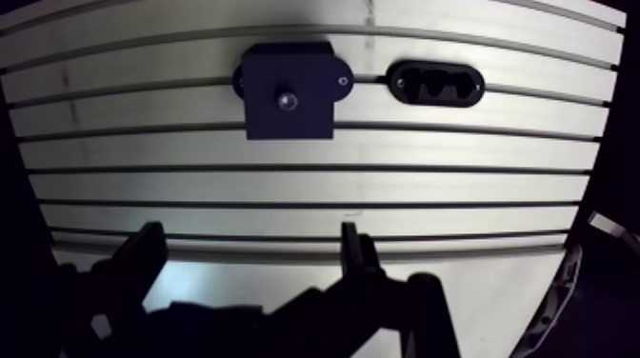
[request] Is the spot at pixel (289, 133) nearer to the camera than the spot at pixel (228, 163), or the other way round? Format: JSON
[reply] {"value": "spot at pixel (289, 133)"}
[request] What's the range from the camera to the spot at pixel (251, 249), in millimeters? Format: JSON
[reply] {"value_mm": 462}
[request] So how far away from us is the spot at pixel (142, 136) in this picture, in millimeters? Format: JSON
[reply] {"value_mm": 382}
[request] what is distance of the spot at pixel (454, 202) to the camera
[millimeters] Format: JSON
[reply] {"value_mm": 430}
[request] Which sits closer to the camera, the spot at pixel (296, 45) or the spot at pixel (382, 213), in this frame? Format: JSON
[reply] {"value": "spot at pixel (296, 45)"}
